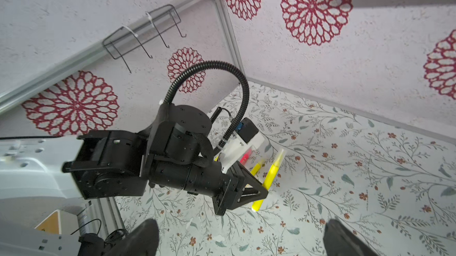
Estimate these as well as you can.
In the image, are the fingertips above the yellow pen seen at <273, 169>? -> no
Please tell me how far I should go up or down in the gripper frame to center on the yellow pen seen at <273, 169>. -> down by 13.1 centimetres
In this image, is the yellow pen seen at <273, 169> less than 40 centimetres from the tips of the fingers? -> yes
